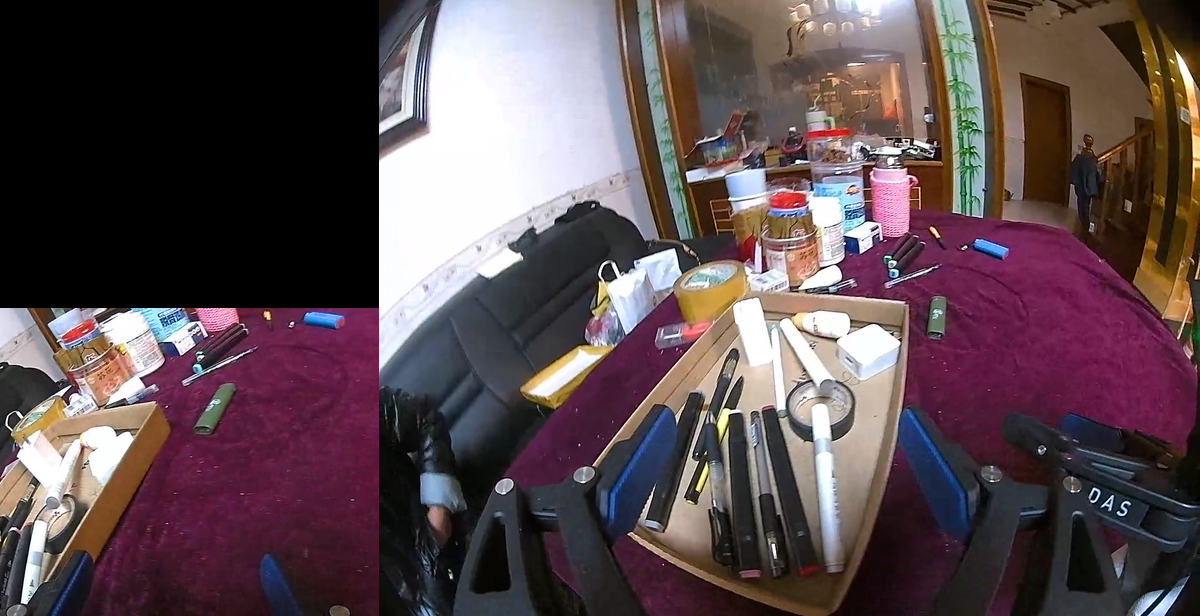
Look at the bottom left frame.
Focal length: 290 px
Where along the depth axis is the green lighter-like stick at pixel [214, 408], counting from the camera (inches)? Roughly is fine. 12 in.
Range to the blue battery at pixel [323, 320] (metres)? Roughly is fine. The depth is 0.39 m.
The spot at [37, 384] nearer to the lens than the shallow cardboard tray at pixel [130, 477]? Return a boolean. False
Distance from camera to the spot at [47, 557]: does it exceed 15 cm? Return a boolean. True
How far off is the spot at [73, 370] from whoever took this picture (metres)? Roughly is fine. 0.40 m.
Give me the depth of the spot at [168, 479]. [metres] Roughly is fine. Somewhere near 0.26 m.
